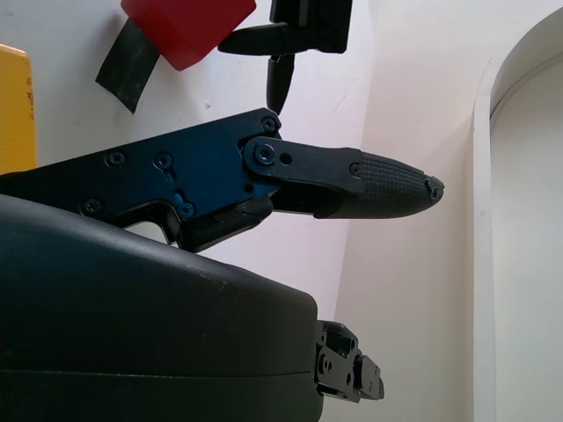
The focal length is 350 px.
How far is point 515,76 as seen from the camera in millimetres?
808

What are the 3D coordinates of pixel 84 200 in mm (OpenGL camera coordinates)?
(-43, 2, -73)

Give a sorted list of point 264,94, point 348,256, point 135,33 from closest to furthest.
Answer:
point 135,33
point 264,94
point 348,256

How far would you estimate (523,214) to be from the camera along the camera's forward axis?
0.70 meters

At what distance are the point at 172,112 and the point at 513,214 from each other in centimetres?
71.9

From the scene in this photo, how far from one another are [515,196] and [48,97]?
814mm

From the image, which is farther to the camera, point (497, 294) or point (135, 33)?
point (497, 294)

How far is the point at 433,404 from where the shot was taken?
0.60 metres

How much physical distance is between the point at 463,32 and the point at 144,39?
0.92 metres

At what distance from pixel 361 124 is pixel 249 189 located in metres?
0.78

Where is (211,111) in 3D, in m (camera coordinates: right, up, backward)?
(-0.067, 0.087, -0.298)

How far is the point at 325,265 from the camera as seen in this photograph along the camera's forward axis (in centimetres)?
61.5

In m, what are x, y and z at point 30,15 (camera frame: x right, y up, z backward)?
(-0.121, 0.092, -0.161)

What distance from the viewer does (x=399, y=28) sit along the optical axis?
3.072 feet

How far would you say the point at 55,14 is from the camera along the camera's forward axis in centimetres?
17.2

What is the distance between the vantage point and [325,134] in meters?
0.58

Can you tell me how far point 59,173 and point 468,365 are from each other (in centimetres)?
63.4

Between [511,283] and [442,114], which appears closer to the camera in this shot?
[511,283]

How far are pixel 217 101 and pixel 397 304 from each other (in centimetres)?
54.3

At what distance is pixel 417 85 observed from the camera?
861 millimetres

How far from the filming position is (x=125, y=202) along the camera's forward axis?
7.6 cm

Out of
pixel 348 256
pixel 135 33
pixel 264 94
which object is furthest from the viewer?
pixel 348 256
